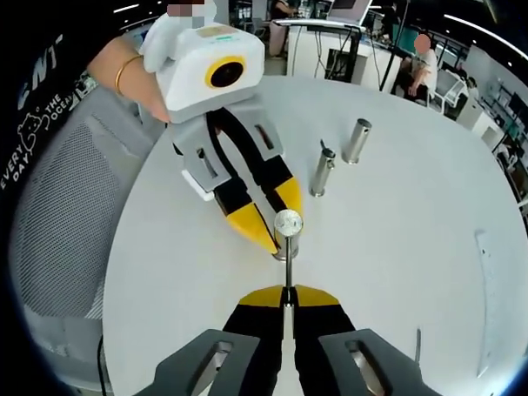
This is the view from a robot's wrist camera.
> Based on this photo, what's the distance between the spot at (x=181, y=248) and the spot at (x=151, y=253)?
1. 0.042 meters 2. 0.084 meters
1
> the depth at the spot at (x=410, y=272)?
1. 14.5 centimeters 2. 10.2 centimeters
1
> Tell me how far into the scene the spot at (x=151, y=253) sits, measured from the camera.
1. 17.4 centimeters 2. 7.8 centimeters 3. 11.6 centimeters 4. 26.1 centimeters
1
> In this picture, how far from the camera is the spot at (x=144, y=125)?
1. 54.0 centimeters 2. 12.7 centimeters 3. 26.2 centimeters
3
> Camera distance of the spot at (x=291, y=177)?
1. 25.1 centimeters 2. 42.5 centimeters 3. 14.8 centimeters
3
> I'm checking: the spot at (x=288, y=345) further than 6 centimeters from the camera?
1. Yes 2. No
1
